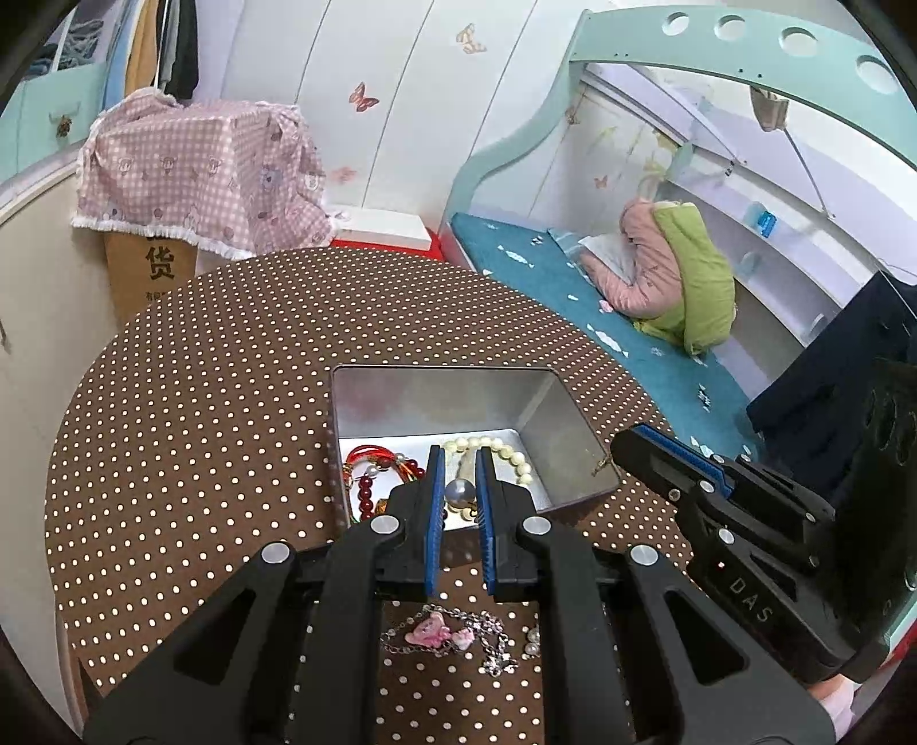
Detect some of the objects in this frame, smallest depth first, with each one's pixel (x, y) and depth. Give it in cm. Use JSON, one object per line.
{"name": "silver chain bracelet", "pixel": [486, 627], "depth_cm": 15.2}
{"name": "red bead bracelet", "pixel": [379, 458], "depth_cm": 20.7}
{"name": "gray metal box", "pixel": [408, 410], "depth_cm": 21.2}
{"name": "teal mattress", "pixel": [704, 407], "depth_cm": 98.8}
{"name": "pink pillow", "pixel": [656, 289], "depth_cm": 114.2}
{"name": "white box", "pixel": [357, 224], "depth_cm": 122.8}

